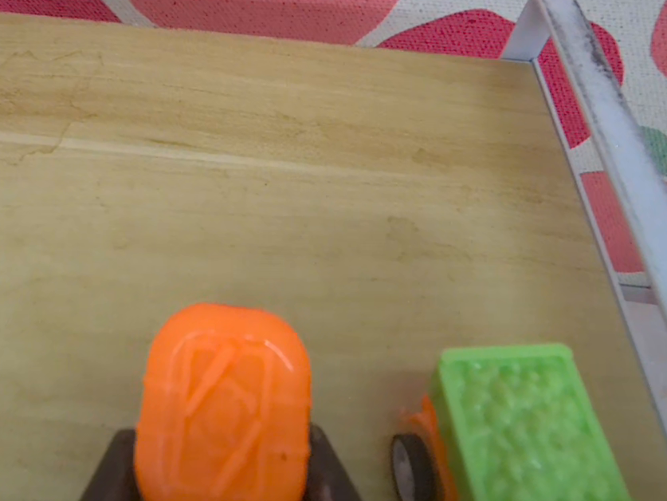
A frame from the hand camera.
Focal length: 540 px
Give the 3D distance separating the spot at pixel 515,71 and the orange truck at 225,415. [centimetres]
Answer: around 15.7 centimetres
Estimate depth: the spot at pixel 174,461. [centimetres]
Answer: around 7.7 centimetres
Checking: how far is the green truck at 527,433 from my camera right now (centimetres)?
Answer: around 10.1 centimetres
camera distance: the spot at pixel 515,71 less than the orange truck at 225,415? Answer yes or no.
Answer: no
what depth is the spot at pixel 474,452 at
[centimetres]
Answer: around 10.0 centimetres
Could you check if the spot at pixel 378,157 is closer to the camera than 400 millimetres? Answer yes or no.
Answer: yes
